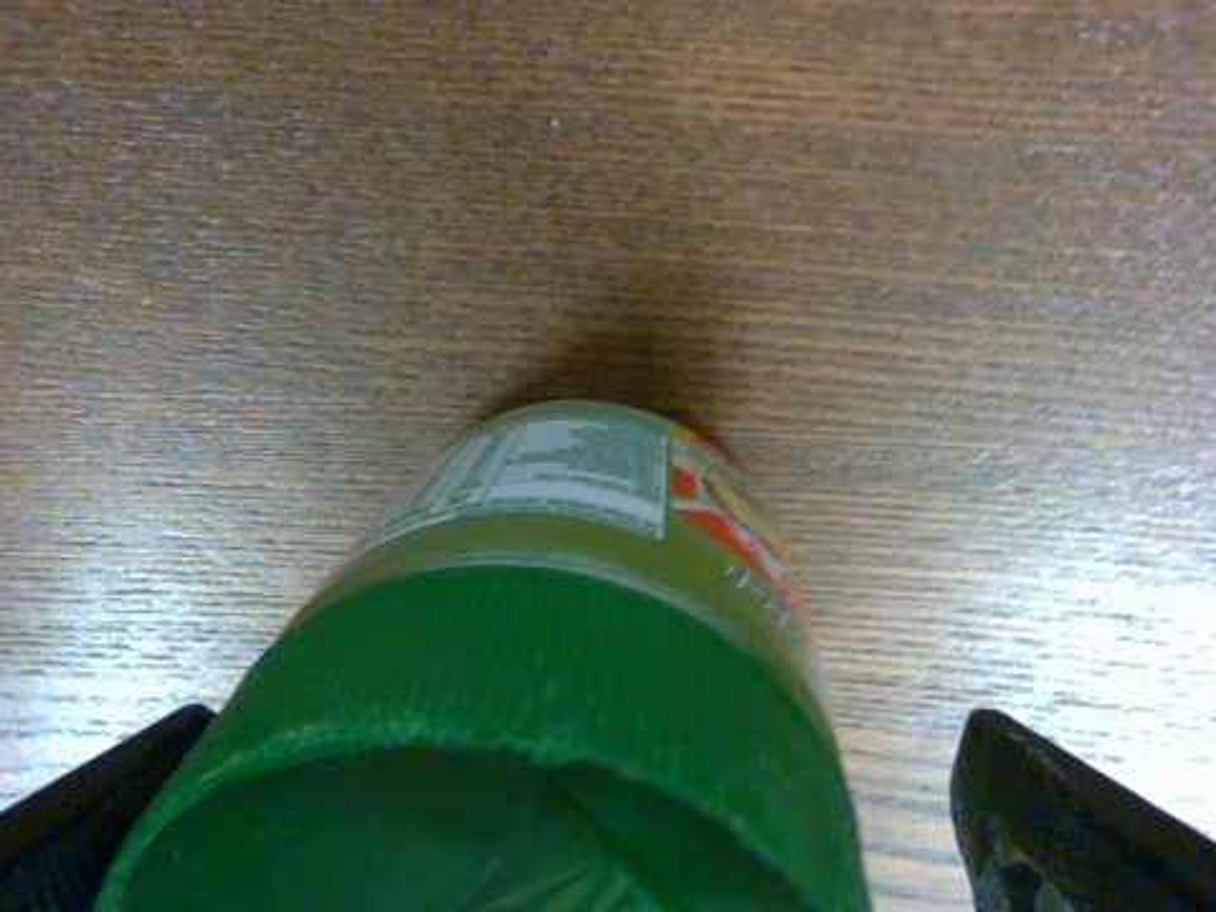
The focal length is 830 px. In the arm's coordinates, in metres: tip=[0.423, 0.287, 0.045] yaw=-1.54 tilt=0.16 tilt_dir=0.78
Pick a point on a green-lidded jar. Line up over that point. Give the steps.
Green-lidded jar: pixel (518, 733)
Going straight down, the gripper lands at: (615, 558)
Offset right in the picture ≈ 0.000 m
Offset up in the picture ≈ 0.024 m (as if seen from straight overhead; perspective puts the point's pixel below the landing spot)
Picture right, in the arm's axes = (cos(yaw), sin(yaw)) = (cos(-1.54), sin(-1.54)) = (0.031, -1.000)
Picture up, in the arm's axes = (-sin(yaw), cos(yaw)) = (1.000, 0.031)
Move = offset right * picture right + offset up * picture up = 0.000 * (0.031, -1.000) + 0.024 * (1.000, 0.031) = (0.024, 0.001) m
New position = tip + move = (0.423, 0.287) + (0.024, 0.001) = (0.447, 0.288) m
Length of the move = sqrt(0.024^2 + 0.001^2) = 0.024 m
Lined up already (within 0.02 m)? 0.024 >= 0.02, so no
